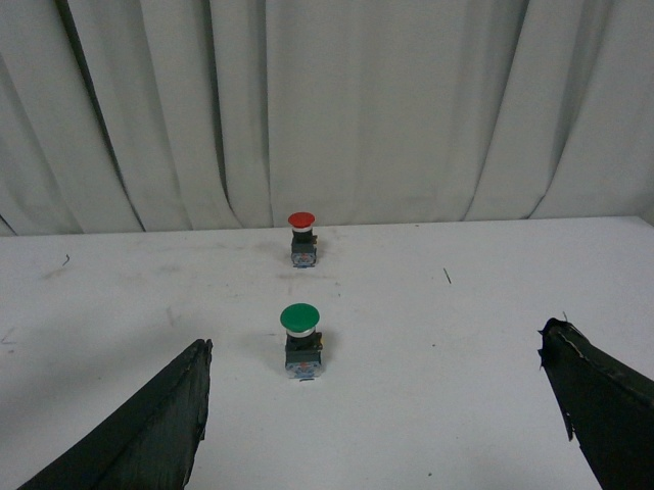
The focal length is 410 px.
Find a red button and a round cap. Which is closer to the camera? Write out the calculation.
Red button: at (300, 219), depth ≈ 58.0 cm
Round cap: at (300, 316), depth ≈ 39.5 cm
Compare the depths: 39.5 < 58.0
Answer: round cap
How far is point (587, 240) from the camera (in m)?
0.65
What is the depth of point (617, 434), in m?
0.08
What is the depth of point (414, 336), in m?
0.47
